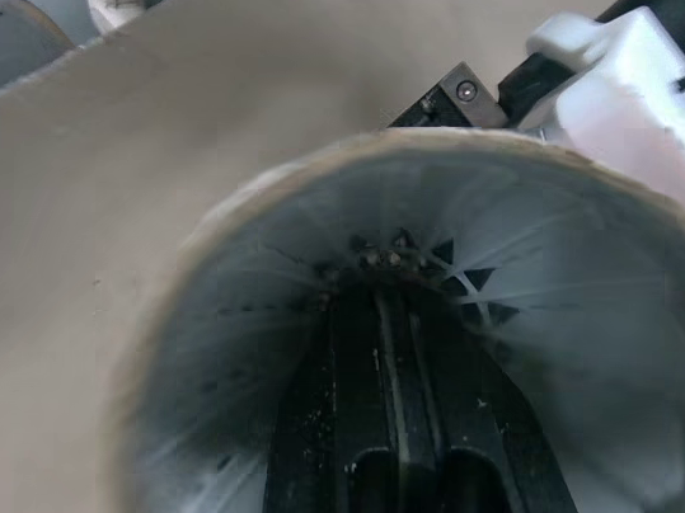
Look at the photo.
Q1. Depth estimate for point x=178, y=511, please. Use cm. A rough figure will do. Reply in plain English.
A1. From the lens, point x=178, y=511 is about 7 cm away.

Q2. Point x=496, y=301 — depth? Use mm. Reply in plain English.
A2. Point x=496, y=301 appears at a camera distance of 93 mm.

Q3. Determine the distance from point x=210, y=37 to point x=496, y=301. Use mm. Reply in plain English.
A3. The vector from point x=210, y=37 to point x=496, y=301 has a length of 172 mm.

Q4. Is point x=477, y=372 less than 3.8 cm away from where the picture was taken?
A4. no

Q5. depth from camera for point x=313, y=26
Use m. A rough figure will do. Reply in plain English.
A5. The camera is separated from point x=313, y=26 by 0.22 m.

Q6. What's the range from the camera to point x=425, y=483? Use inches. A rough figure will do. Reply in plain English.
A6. In this image, the depth of point x=425, y=483 is roughly 2 in.

